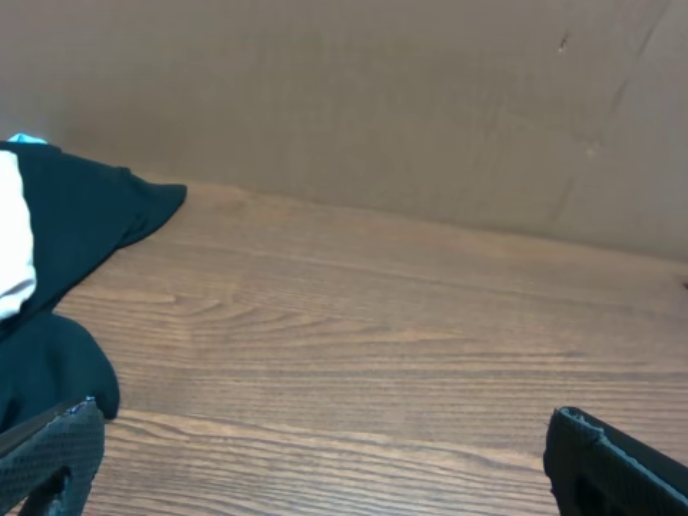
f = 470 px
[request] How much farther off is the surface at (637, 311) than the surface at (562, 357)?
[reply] 10.9 centimeters
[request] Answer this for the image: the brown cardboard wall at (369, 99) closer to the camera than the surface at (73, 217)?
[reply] no
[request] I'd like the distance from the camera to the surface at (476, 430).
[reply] 33.0 centimeters
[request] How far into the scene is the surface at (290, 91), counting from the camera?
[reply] 54.4 centimeters
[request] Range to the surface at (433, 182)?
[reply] 62.0 centimeters
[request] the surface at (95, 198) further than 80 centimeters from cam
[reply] no
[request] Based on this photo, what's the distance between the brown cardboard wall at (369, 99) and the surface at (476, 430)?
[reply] 38.7 centimeters
